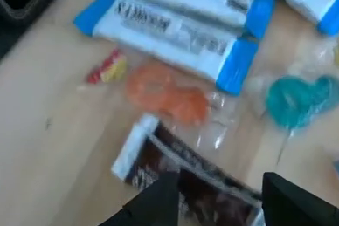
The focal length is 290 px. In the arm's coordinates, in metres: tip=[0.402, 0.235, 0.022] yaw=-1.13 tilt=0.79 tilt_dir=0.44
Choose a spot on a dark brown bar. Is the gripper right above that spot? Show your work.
Dark brown bar: pixel (194, 194)
Spot straight below the gripper: (227, 193)
Offset right in the picture ≈ -0.013 m
Offset up in the picture ≈ 0.000 m
Picture right, in the arm's axes = (cos(yaw), sin(yaw)) = (cos(-1.13), sin(-1.13)) = (0.427, -0.904)
Picture up, in the arm's axes = (-sin(yaw), cos(yaw)) = (0.904, 0.427)
Move = offset right × picture right + offset up × picture up = -0.013 × (0.427, -0.904) + 0.000 × (0.904, 0.427) = (-0.006, 0.012) m
Target = tip + move = (0.402, 0.235) + (-0.006, 0.012) = (0.396, 0.247) m
Length of the move = √((-0.006)² + 0.012²) = 0.013 m
Lined up (within 0.02 m)? 0.013 < 0.02, so yes
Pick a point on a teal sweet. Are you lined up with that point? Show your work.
Teal sweet: pixel (302, 96)
Spot straight below the gripper: (227, 193)
Offset right in the picture ≈ 0.038 m
Offset up in the picture ≈ 0.048 m
Picture right, in the arm's axes = (cos(yaw), sin(yaw)) = (cos(-1.13), sin(-1.13)) = (0.427, -0.904)
Picture up, in the arm's axes = (-sin(yaw), cos(yaw)) = (0.904, 0.427)
Move = offset right × picture right + offset up × picture up = 0.038 × (0.427, -0.904) + 0.048 × (0.904, 0.427) = (0.060, -0.014) m
Target = tip + move = (0.402, 0.235) + (0.060, -0.014) = (0.462, 0.221) m
Length of the move = √(0.060² + (-0.014)²) = 0.062 m
Lined up (within 0.02 m)? 0.062 ≥ 0.02, so no
